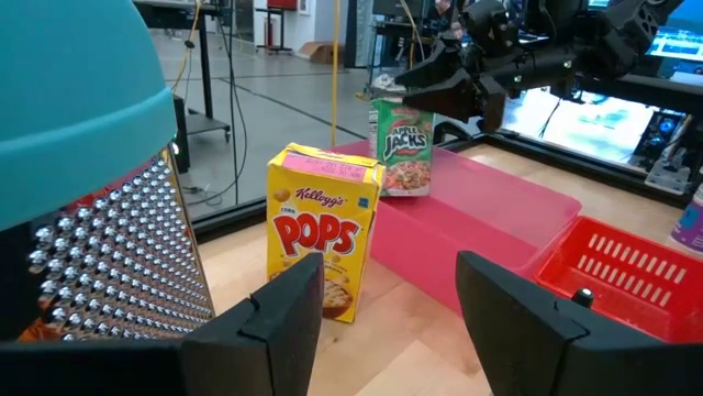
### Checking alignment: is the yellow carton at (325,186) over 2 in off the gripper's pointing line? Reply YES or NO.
NO

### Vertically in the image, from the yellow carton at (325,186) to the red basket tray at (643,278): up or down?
down

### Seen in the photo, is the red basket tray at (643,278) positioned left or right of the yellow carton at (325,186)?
right

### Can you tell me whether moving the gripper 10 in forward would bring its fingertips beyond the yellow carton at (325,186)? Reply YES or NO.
YES

